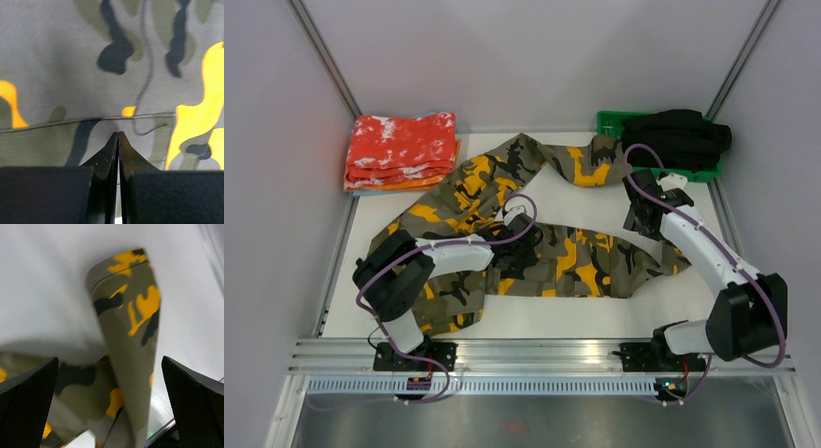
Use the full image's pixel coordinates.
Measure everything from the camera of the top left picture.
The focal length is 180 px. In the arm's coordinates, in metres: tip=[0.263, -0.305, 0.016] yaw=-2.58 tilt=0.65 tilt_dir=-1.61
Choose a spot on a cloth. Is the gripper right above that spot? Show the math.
Cloth: pixel (60, 60)
Spot straight below the gripper: (103, 121)
Gap right in the picture ≈ -0.033 m
Gap up in the picture ≈ 0.058 m
Picture right, in the arm's axes = (cos(yaw), sin(yaw)) = (cos(-2.58), sin(-2.58)) = (-0.846, -0.533)
Picture up, in the arm's axes = (-sin(yaw), cos(yaw)) = (0.533, -0.846)
Move = gap right · picture right + gap up · picture up = -0.033 · (-0.846, -0.533) + 0.058 · (0.533, -0.846) = (0.059, -0.031) m
Target = tip + move = (0.263, -0.305) + (0.059, -0.031) = (0.322, -0.336) m
Length of the move = √(0.059² + (-0.031)²) = 0.067 m
Lined up (within 0.02 m)? 0.067 ≥ 0.02, so no
